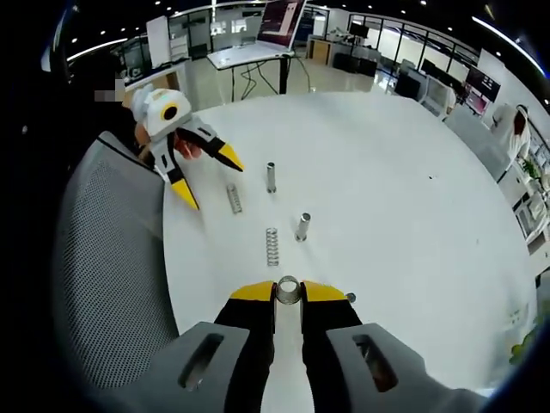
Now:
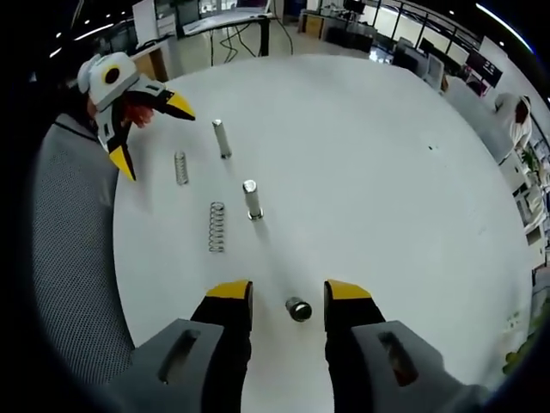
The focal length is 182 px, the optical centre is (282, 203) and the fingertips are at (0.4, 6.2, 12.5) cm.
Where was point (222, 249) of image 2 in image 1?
[277, 263]
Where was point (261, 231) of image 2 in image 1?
[306, 250]
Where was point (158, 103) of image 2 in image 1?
[209, 148]
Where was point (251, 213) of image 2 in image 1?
[298, 236]
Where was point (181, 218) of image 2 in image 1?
[240, 240]
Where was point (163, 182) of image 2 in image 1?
[217, 209]
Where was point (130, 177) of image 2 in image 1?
[194, 207]
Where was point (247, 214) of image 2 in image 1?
[294, 237]
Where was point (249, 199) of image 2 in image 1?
[301, 226]
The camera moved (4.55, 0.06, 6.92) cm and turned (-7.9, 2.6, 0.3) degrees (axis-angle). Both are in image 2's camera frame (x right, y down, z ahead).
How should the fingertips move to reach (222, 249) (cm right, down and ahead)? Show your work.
In image 1: (277, 263)
Lens distortion: too large to triangulate
Depth by eye ≈ 18.0 cm
Right of the camera ≈ -6.3 cm
Down from the camera ≈ 4.9 cm
Offset = (right, down, depth) − fingertips = (-6.3, 4.9, 18.0) − (0.4, 6.2, 12.5) = (-6.7, -1.3, 5.5) cm
Would closing now pinch that exact spot? no
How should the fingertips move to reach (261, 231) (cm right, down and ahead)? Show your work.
In image 1: (306, 250)
Lens distortion: small
Corrected for the turn = (306, 250) rotated by (7.9, -2.6, -0.3) degrees = (297, 224)
Disparity in x = 297 − 261 = 36 px
Pixels from centre = 297 − 282 = 15 px
Depth = (focal length × move right − pixels from centre × move ahead) ÷ disparity = (182 × 4.55 − 15 × 6.92) ÷ 36 = (828.1 − 103.8) ÷ 36 = 724.3 ÷ 36 = 20.1 cm
Right of the camera = (x − centre x) × depth ÷ focal length = (261 − 282) × 20.1 ÷ 182 = -2.3 cm
Down from the camera = (y − centre y) × depth ÷ focal length = (231 − 203) × 20.1 ÷ 182 = 3.1 cm
Offset = (right, down, depth) − fingertips = (-2.3, 3.1, 20.1) − (0.4, 6.2, 12.5) = (-2.7, -3.1, 7.6) cm
Would closing now pinch that exact spot? no
